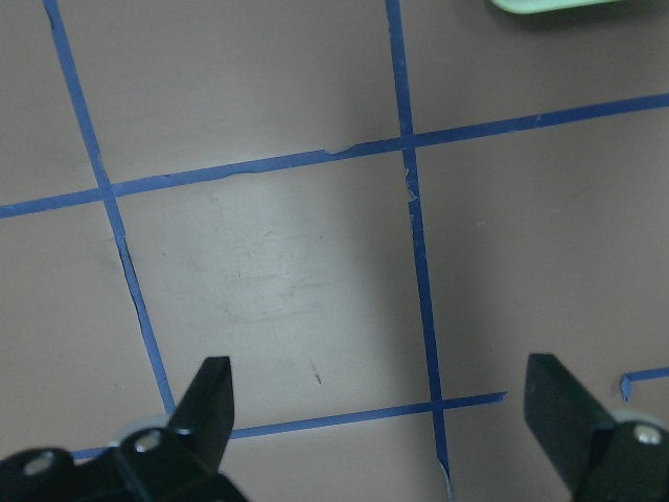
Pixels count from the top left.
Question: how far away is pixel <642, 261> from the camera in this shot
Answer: 40.6 centimetres

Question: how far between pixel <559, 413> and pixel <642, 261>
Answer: 34.7 centimetres

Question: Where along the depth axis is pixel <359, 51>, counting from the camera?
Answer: 35.7 centimetres

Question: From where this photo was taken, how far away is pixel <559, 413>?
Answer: 12.1 centimetres

